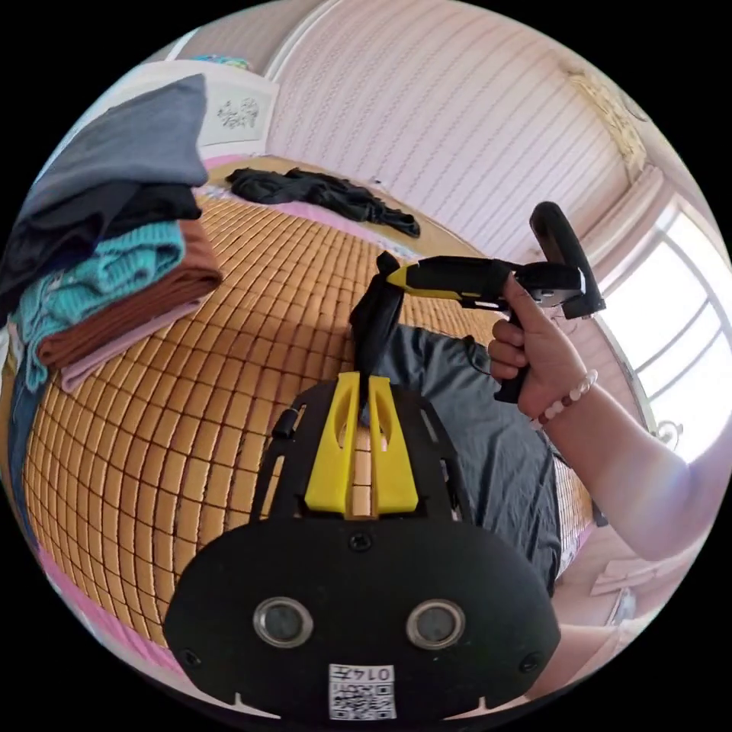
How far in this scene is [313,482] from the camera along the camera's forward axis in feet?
0.215

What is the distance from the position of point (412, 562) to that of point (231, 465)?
221 millimetres

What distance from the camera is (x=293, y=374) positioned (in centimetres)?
27.1

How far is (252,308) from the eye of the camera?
0.963ft

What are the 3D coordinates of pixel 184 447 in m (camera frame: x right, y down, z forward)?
(-0.198, 0.081, 0.171)

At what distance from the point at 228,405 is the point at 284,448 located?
19.3 centimetres

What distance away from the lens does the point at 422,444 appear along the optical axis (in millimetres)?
79

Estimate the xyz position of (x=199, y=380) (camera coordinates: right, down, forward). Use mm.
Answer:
(-206, 9, 213)

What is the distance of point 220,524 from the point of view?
151mm

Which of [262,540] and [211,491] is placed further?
[211,491]

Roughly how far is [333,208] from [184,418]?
754 millimetres

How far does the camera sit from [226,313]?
26.9cm

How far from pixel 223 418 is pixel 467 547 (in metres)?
0.252

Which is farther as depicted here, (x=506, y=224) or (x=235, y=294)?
(x=506, y=224)

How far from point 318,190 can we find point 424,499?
84.9 centimetres

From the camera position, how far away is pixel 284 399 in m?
0.250

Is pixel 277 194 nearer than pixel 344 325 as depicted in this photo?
No

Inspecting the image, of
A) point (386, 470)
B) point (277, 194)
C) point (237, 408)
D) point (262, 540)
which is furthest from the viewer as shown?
point (277, 194)

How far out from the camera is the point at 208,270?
0.671 feet

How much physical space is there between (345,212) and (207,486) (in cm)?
81.2

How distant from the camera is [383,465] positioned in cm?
7.2

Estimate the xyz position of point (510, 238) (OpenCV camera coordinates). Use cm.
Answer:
(138.5, -131.3, 156.8)

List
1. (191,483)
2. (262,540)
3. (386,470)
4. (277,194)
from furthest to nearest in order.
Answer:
(277,194) → (191,483) → (386,470) → (262,540)
